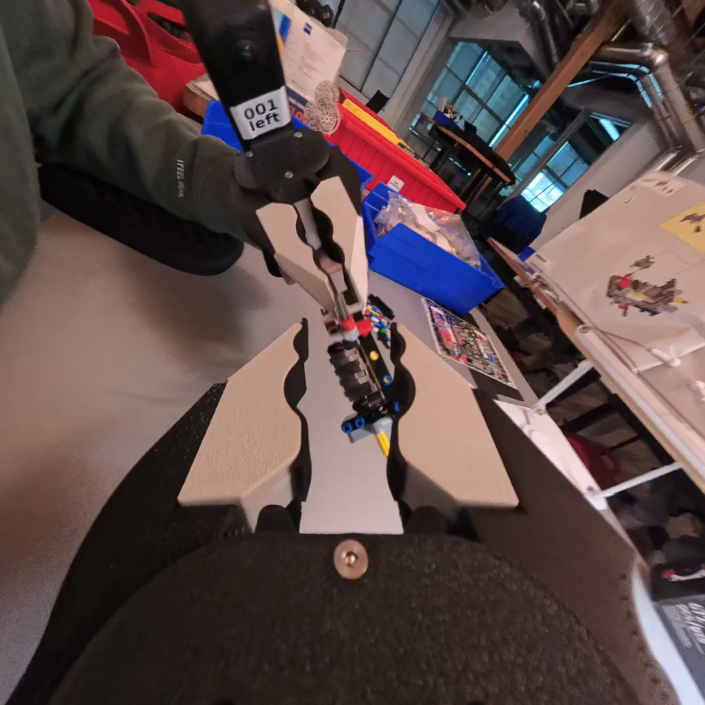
Prompt: Can you tell how far pixel (660, 513) is from the camera? In mm, please. Number only.
Response: 1585

Prompt: Tell me if pixel (169, 439) is farther away than pixel (626, 300). Yes or no?
Response: no

Prompt: What distance is pixel (304, 2) from the camera at? In mm, please. Number only.
Response: 1069

Prompt: Taking pixel (431, 205) as the reference, how far behind it is pixel (691, 124) in depth? In mm, please. Number only.
Response: 2415

